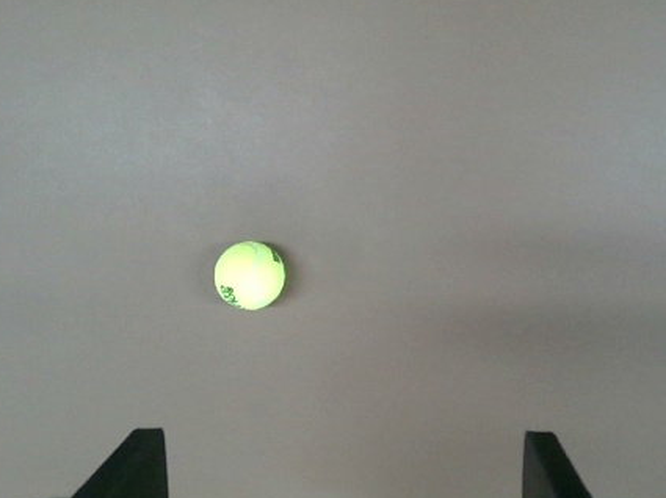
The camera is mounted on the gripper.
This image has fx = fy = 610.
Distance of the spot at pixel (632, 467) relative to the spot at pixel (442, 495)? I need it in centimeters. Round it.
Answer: ~21 cm
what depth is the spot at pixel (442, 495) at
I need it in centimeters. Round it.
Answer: ~66 cm
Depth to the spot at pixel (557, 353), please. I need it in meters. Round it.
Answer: ~0.63 m
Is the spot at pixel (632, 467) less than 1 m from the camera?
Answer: Yes
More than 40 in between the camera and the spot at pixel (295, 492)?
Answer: No
